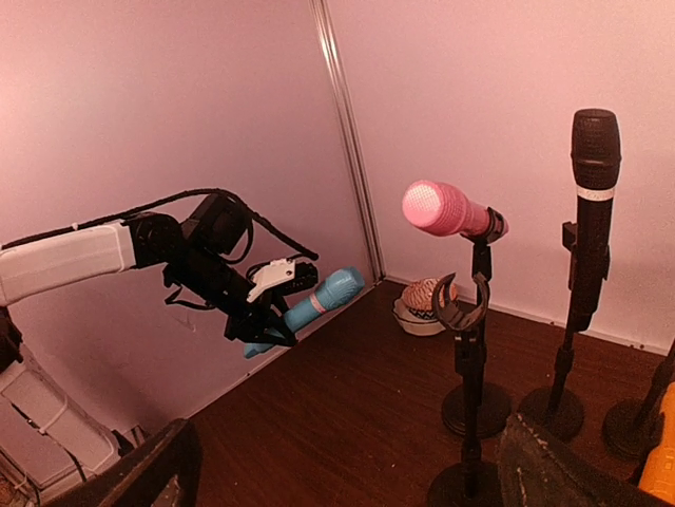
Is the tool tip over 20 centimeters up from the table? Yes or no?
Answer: Yes.
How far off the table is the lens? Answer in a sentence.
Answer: The camera is 47.9 centimeters above the table.
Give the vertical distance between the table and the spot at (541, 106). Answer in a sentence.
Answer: The spot at (541, 106) is 41.7 centimeters above the table.
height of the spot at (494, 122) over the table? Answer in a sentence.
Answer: Relative to the table, the height of the spot at (494, 122) is 38.9 centimeters.
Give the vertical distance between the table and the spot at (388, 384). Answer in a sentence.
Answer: Relative to the table, the height of the spot at (388, 384) is 0.0 centimeters.
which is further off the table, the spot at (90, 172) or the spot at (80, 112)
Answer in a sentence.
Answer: The one that's higher is the spot at (80, 112).
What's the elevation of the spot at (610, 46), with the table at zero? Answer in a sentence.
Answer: Measured up from the table, the spot at (610, 46) is at 51.7 centimeters.
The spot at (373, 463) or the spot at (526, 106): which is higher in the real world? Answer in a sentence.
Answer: The one that's higher is the spot at (526, 106).
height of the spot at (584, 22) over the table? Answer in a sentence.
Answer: Measured up from the table, the spot at (584, 22) is at 55.7 centimeters.
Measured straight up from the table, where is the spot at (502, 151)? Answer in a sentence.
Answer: Relative to the table, the height of the spot at (502, 151) is 33.4 centimeters.
